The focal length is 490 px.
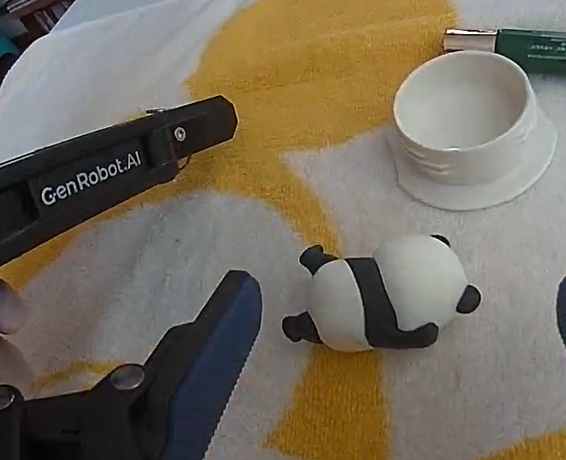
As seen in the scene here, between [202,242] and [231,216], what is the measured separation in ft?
0.054

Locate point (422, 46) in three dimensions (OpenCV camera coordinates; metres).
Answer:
(0.061, -0.082, 0.200)

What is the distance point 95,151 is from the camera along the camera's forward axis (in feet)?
0.364

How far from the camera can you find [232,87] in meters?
0.247

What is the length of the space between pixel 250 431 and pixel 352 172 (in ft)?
0.343

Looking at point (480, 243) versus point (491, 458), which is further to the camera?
point (480, 243)

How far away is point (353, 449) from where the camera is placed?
0.447 feet

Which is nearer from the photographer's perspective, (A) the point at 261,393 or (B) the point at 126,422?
(B) the point at 126,422

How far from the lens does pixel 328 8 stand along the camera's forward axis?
10.02 inches

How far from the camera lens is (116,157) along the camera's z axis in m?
0.115

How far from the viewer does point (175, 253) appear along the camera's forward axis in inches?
8.17

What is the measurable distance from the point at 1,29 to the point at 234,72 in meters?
2.674

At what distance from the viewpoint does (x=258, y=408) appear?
0.157m

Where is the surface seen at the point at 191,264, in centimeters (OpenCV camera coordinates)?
(-3.8, 1.5, 20.1)

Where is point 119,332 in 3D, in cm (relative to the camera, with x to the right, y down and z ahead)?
(-7.2, 4.5, 19.9)

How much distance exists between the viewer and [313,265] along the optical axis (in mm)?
154

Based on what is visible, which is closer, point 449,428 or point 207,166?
point 449,428

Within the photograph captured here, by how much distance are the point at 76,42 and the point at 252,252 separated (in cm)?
32.4

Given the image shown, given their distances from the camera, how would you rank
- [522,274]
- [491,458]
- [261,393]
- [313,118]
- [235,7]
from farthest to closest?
1. [235,7]
2. [313,118]
3. [261,393]
4. [522,274]
5. [491,458]

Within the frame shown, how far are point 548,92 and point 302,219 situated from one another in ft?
0.359

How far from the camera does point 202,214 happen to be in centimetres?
21.2

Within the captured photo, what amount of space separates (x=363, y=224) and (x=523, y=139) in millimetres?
64

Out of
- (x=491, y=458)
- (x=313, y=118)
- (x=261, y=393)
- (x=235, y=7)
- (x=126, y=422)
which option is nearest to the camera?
(x=126, y=422)
